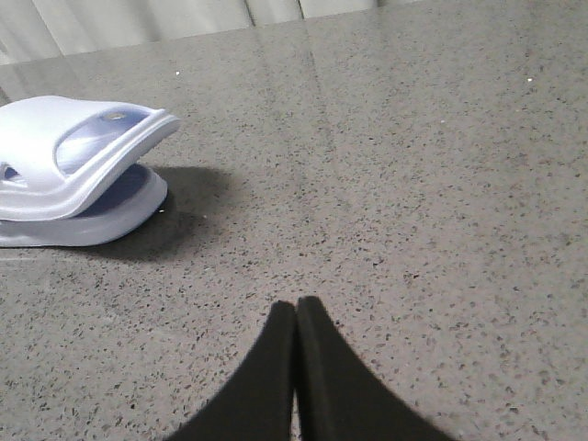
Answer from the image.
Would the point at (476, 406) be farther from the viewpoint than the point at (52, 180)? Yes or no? no
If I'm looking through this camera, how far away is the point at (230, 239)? around 11.4 inches
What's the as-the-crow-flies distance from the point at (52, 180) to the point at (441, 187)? around 8.7 inches
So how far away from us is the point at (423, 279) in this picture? around 8.9 inches
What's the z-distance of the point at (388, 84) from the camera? around 15.3 inches
